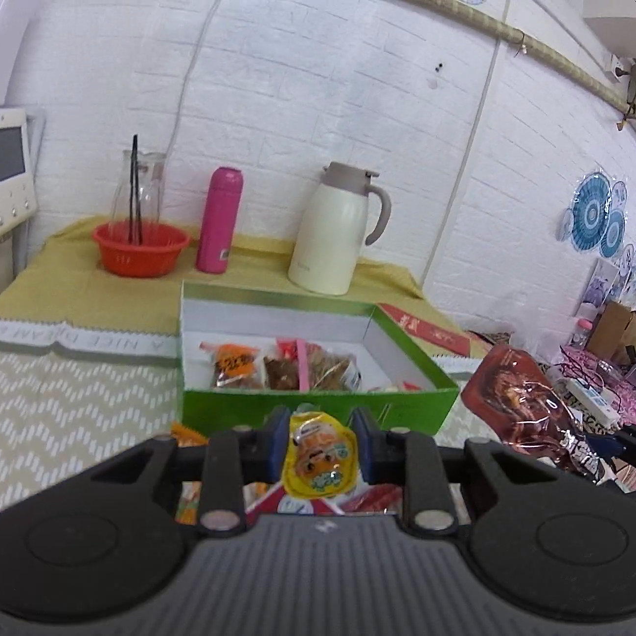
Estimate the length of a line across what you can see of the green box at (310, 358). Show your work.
Actual span: about 29.7 cm
Opposite edges: (181, 358), (431, 358)
Span in pixels = 431 - 181 = 250 px
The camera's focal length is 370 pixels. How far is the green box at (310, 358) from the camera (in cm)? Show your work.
Distance from the camera = focal length * actual span / span in pixels = 370 * 29.7 / 250 = 44.0 cm
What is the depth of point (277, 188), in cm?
72.2
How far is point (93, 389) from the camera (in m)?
0.302
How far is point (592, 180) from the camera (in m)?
0.998
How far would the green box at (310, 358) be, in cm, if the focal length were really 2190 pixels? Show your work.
Distance from the camera = focal length * actual span / span in pixels = 2190 * 29.7 / 250 = 260.2 cm
